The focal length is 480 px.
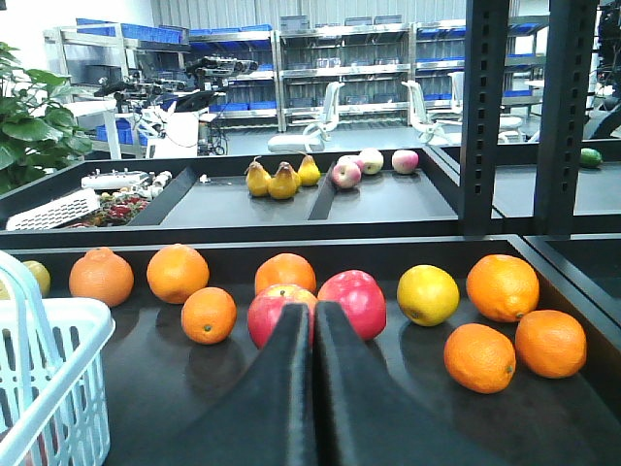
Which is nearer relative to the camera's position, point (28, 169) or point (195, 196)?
point (195, 196)

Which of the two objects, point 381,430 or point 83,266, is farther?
point 83,266

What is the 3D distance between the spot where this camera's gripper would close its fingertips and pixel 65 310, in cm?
41.1

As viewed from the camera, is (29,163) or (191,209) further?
(29,163)

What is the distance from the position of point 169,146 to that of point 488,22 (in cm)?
287.3

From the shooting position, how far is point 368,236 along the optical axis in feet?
2.947

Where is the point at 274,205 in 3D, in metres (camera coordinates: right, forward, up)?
(-0.093, 1.257, 0.033)

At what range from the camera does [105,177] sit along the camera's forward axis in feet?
4.618

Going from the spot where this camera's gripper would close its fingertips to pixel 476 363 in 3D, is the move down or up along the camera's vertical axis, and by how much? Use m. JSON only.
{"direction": "down", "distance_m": 0.122}

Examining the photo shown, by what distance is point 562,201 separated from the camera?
788mm

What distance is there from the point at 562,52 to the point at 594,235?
0.290 metres

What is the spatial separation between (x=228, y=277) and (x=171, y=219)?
42.3cm

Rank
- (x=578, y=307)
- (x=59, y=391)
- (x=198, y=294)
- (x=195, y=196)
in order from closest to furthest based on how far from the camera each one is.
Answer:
(x=59, y=391) → (x=578, y=307) → (x=198, y=294) → (x=195, y=196)

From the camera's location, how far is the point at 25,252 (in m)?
0.834

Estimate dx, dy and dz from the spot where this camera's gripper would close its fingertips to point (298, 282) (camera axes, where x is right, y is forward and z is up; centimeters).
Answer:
(-1.6, 56.4, -6.1)

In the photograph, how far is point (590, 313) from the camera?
550 mm

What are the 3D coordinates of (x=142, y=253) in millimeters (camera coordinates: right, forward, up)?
(-282, 816, -60)

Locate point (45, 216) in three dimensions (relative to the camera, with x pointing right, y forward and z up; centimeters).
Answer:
(-63.5, 117.0, 0.5)

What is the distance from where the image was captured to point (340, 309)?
113 millimetres

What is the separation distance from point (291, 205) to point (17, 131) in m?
1.449

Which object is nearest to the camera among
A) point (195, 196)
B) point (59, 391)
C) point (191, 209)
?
point (59, 391)

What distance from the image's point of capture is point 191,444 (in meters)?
0.063

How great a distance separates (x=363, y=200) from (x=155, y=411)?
32.17 inches

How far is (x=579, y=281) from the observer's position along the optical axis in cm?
62.9

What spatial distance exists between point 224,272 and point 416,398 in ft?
1.334

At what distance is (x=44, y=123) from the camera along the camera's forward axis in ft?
7.085

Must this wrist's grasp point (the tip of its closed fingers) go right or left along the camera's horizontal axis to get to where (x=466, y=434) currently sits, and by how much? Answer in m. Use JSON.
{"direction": "right", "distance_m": 0.153}
